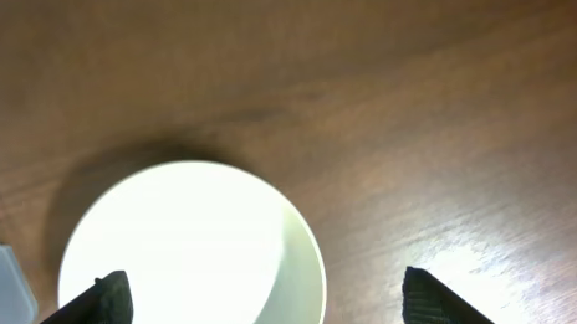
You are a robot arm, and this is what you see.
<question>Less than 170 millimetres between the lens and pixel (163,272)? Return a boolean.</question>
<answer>false</answer>
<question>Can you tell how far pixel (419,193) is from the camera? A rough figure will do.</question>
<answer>approx. 371 millimetres</answer>
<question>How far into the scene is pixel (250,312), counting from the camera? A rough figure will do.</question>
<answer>approx. 360 millimetres</answer>
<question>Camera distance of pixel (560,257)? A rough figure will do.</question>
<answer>approx. 387 millimetres</answer>
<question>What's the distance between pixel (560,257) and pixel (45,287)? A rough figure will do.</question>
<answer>approx. 461 millimetres</answer>
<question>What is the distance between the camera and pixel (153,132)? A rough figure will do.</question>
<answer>approx. 343 millimetres</answer>
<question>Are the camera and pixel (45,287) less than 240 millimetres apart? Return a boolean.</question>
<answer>false</answer>
